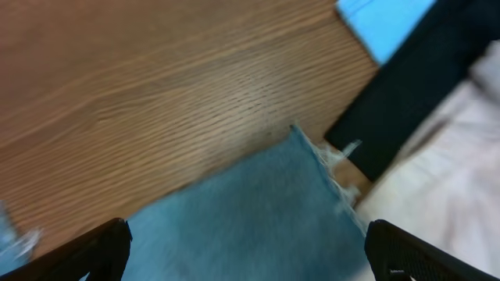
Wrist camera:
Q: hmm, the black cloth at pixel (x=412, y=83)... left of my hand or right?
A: right
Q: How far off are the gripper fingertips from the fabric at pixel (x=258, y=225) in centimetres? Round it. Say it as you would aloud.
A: thirteen centimetres
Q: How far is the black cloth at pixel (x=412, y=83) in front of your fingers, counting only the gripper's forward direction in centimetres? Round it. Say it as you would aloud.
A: thirteen centimetres
